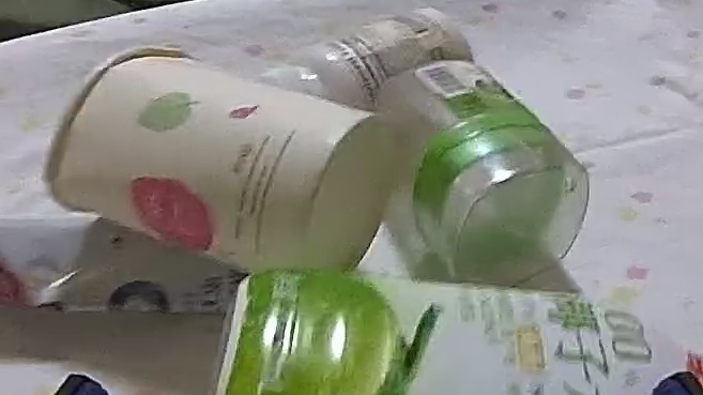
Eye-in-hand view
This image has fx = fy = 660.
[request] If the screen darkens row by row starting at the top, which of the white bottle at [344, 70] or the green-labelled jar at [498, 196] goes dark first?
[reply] the white bottle
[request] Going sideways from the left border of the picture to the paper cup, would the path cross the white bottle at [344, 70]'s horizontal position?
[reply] no
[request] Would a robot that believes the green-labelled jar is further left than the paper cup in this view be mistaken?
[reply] yes
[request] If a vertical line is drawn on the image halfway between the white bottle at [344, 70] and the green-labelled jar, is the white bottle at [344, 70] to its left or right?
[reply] left
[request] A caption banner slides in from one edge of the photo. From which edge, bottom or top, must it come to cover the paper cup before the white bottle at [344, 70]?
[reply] bottom
